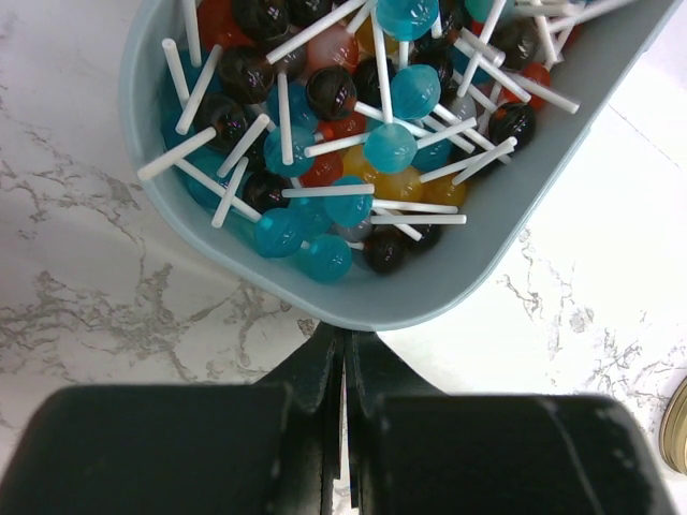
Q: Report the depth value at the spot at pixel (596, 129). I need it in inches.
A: around 6.5 inches
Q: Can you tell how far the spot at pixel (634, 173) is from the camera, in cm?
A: around 17.7 centimeters
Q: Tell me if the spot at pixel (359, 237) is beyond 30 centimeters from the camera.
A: no
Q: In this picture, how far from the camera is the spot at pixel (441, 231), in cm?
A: around 13.6 centimeters
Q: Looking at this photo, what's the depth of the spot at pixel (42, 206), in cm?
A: around 12.1 centimeters
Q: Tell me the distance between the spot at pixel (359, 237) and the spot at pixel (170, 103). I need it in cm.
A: around 6.5 centimeters
